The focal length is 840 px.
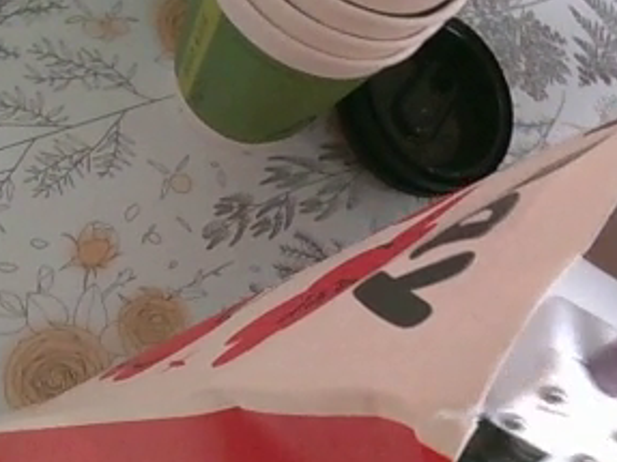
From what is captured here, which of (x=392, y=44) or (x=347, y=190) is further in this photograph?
(x=347, y=190)

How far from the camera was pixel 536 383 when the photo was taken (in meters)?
0.143

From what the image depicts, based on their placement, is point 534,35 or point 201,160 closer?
point 201,160

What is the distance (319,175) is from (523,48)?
0.163 meters

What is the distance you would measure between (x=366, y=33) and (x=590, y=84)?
0.264 m

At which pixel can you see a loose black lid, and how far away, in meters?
[428,108], 0.419 meters

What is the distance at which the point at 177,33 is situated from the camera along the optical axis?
403 mm

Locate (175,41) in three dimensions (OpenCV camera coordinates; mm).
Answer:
(-60, -86, 401)

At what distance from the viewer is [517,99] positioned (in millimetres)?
470

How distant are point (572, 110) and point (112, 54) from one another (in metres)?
0.260

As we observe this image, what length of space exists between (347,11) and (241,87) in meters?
0.076

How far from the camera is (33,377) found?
331mm

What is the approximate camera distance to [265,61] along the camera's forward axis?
1.010ft

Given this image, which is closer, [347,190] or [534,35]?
[347,190]

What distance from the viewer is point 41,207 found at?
1.160ft

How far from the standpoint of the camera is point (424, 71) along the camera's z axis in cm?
42.0

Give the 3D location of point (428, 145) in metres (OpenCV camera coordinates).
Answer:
(0.060, -0.042, 0.416)

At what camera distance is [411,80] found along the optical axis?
1.367ft
